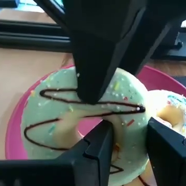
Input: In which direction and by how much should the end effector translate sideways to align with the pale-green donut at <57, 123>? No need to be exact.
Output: left by 5 centimeters
